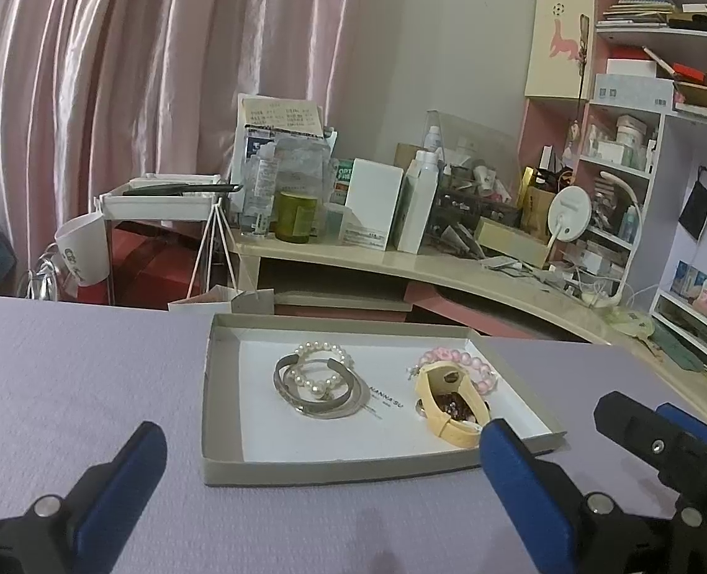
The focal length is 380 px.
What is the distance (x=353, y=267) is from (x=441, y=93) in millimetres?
734

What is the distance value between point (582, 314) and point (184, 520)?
877mm

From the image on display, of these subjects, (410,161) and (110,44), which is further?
(410,161)

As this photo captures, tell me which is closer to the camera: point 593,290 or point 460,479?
point 460,479

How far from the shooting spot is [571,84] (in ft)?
3.10

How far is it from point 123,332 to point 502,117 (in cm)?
129.5

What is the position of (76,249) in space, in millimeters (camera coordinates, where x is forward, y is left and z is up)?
(496, 442, 72)

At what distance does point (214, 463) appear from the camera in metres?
0.19

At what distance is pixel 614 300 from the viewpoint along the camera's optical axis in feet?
2.74

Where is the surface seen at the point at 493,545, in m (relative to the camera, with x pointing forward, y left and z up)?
(0.195, -0.096, -0.165)

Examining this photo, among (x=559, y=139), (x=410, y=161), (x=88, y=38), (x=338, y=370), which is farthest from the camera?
(x=559, y=139)

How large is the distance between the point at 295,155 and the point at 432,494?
686 millimetres

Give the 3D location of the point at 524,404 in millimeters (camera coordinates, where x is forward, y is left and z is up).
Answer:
(343, -174, -114)

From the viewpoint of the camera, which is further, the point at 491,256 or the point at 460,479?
the point at 491,256

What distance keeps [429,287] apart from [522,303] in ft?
0.68

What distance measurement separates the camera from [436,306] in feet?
2.69

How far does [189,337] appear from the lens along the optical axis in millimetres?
353

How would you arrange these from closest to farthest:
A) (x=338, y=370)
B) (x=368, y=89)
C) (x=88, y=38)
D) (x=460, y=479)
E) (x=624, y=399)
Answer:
(x=624, y=399) < (x=460, y=479) < (x=338, y=370) < (x=88, y=38) < (x=368, y=89)

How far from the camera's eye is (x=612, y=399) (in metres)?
0.13

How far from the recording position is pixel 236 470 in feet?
0.65

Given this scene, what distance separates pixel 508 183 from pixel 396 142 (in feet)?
1.35

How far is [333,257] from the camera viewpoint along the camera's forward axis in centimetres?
73.3

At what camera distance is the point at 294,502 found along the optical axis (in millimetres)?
207
